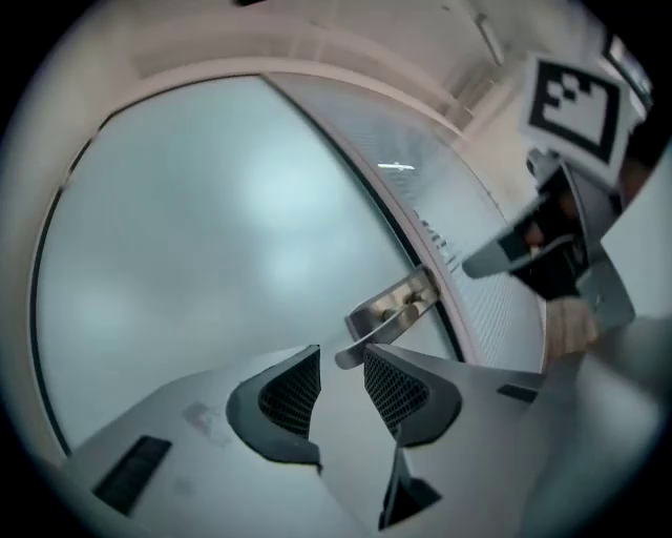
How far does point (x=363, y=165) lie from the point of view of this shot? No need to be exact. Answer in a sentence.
The camera's distance to point (x=363, y=165) comes out to 0.33 metres.
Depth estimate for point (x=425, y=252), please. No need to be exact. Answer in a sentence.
The distance between the lens and point (x=425, y=252) is 0.29 metres.
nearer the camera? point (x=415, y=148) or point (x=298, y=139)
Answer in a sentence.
Of the two, point (x=415, y=148) and point (x=298, y=139), the one nearest the camera is point (x=298, y=139).
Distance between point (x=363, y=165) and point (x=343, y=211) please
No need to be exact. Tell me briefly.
Straight-line distance, point (x=363, y=165) to point (x=343, y=211): 0.15 metres.
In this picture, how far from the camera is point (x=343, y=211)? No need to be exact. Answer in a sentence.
The range from the camera to point (x=343, y=211) is 0.28 metres.
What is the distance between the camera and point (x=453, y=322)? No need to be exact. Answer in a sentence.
Seen from the camera, point (x=453, y=322) lies at a depth of 0.26 metres.
